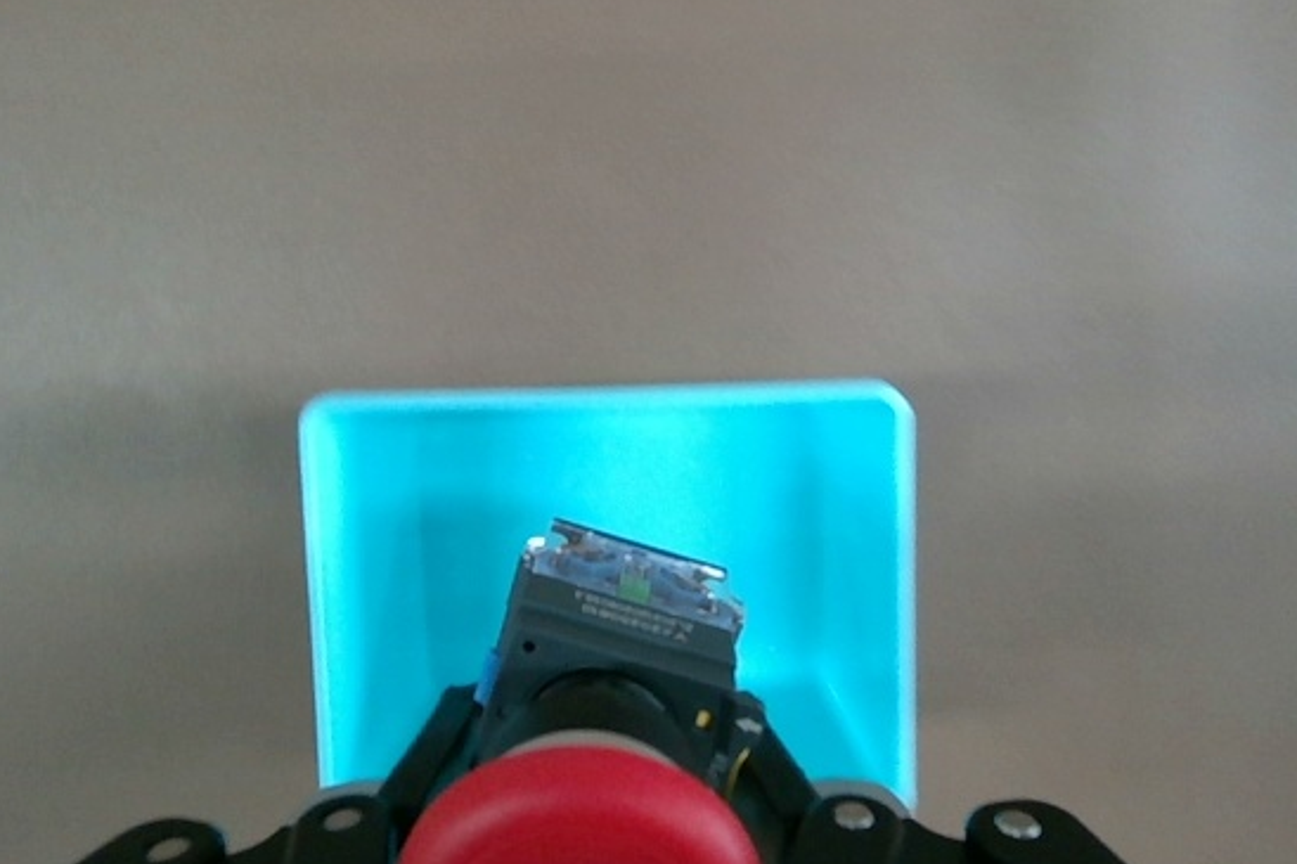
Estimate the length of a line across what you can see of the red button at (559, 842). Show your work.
Physical span ≈ 3.5 cm
Edge pixels: (405, 842), (751, 842)
Apparent span = 751 − 405 = 346 px
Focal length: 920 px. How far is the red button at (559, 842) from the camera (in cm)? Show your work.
Distance from the camera = focal length × physical span ÷ apparent span = 920 × 3.5 ÷ 346 = 9.3 cm
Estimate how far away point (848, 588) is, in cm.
25.9
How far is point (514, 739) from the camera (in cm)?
11.0
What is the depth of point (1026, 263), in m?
0.284
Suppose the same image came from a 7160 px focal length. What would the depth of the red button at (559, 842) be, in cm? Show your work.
Distance from the camera = focal length × physical span ÷ apparent span = 7160 × 3.5 ÷ 346 = 72.4 cm
